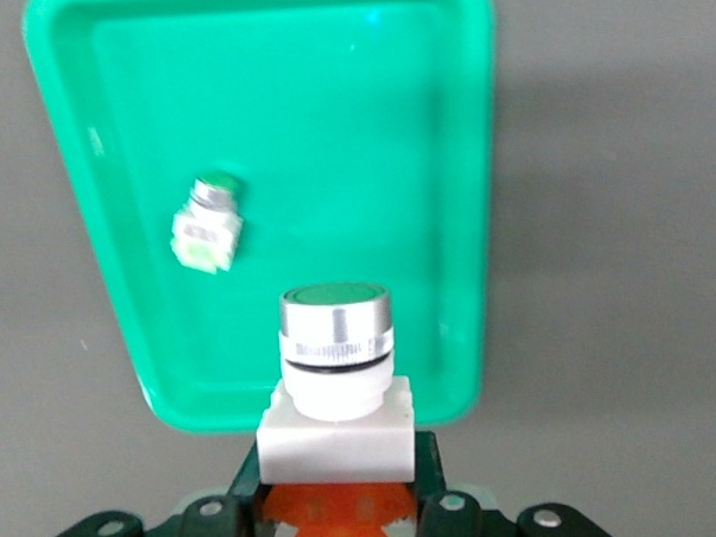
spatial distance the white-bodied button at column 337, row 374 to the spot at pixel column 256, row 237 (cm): 28.0
